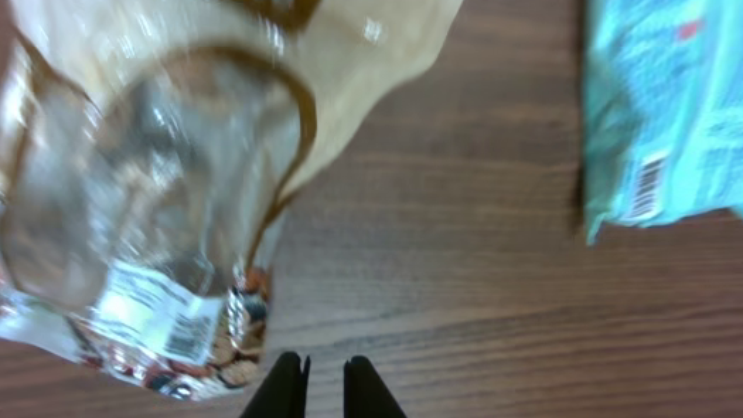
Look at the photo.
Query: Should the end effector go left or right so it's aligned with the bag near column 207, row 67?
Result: To reach the bag near column 207, row 67, the hand has to go left.
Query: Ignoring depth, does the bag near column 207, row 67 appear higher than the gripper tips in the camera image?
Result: Yes.
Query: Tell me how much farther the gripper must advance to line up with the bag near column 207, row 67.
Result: Measured along the approach axis, the fingertips are short of the bag near column 207, row 67 by 0.106m.
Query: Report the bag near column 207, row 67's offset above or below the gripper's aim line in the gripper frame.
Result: Viewed through the wrist-mounted camera, the bag near column 207, row 67 is displaced vertically from the gripper's boresight by 0.048m up.
